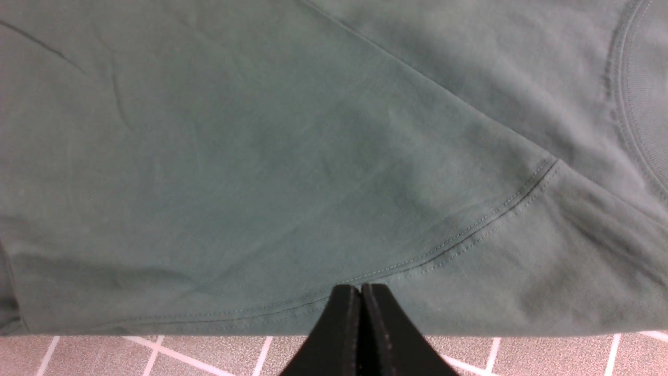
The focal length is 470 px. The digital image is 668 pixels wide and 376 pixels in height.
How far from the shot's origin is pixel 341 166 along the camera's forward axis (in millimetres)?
232

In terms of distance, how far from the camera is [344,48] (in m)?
0.245

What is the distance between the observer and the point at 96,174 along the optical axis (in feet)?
0.807

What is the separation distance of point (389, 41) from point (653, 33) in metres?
0.131

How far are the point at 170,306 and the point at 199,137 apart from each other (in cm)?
8.4

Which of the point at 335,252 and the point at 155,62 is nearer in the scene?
the point at 335,252

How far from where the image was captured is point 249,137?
0.239m

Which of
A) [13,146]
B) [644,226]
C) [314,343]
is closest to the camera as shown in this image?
[314,343]

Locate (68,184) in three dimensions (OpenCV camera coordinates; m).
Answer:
(-0.143, -0.007, 0.247)

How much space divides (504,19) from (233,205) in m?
0.166

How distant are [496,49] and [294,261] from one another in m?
0.146

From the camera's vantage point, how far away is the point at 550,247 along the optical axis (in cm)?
21.7

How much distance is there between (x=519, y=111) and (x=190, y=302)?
0.183m

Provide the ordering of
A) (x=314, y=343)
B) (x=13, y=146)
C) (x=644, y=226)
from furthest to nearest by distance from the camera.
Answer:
(x=13, y=146)
(x=644, y=226)
(x=314, y=343)

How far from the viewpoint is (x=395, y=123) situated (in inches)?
9.23

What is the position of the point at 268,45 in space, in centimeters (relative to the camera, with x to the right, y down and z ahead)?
(-3.9, -7.9, 24.8)

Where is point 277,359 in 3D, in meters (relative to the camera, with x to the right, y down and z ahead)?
(-0.031, 0.076, 0.223)

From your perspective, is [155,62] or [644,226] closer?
[644,226]

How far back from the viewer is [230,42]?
0.251m

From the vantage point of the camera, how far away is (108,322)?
225mm

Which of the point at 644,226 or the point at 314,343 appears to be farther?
the point at 644,226

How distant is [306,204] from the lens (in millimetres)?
229

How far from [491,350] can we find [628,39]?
0.167 metres
